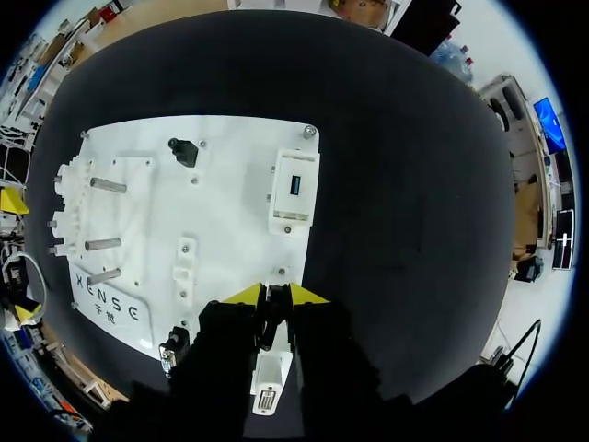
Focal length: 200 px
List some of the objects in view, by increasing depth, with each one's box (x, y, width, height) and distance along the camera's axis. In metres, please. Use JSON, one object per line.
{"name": "white rectangular socket block", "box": [269, 149, 51, 88], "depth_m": 0.124}
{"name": "white assembly board", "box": [64, 116, 255, 243], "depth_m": 0.139}
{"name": "metal peg", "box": [303, 125, 14, 14], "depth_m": 0.140}

